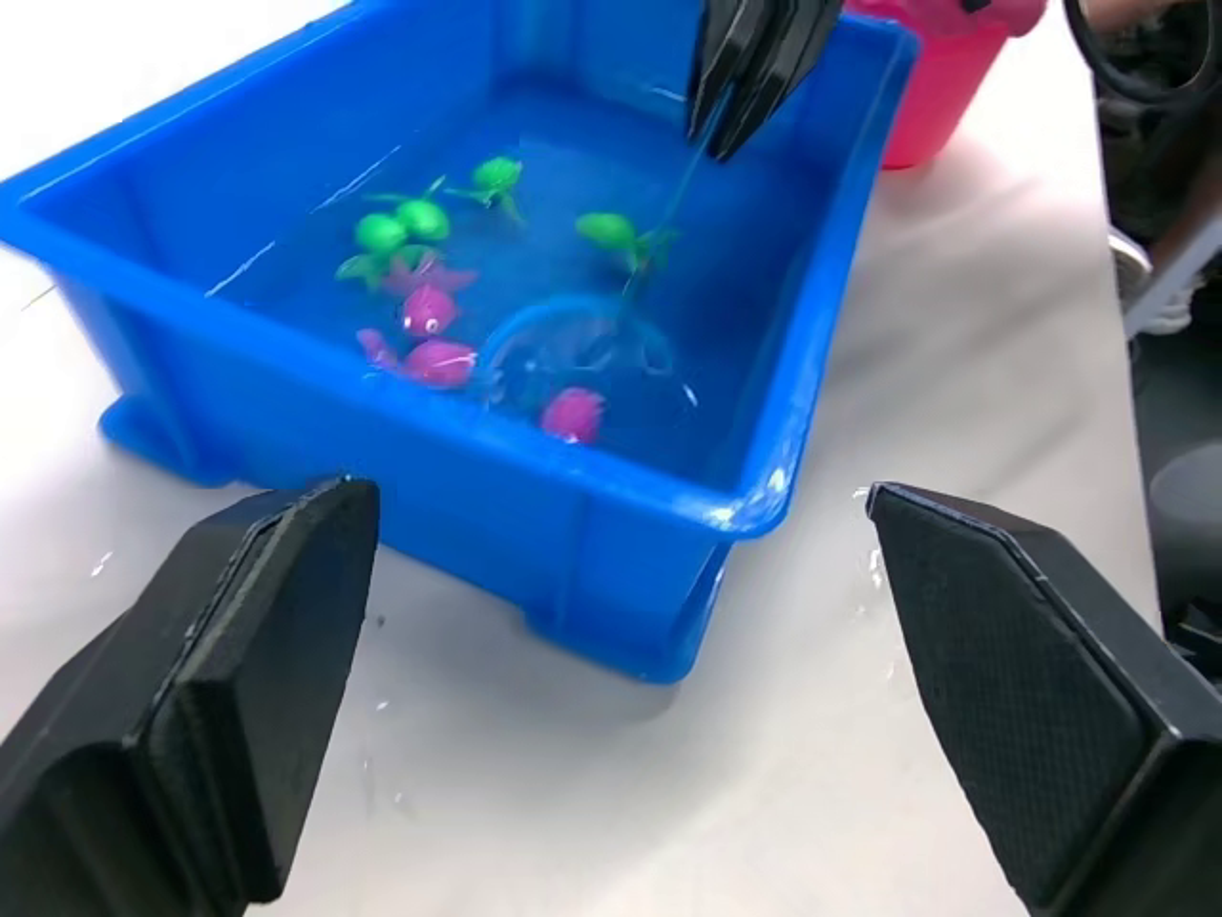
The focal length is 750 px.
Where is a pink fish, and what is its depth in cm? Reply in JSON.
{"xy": [575, 411], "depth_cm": 22.8}
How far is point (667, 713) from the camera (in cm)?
20.1
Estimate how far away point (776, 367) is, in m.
0.175
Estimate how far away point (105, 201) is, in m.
0.186
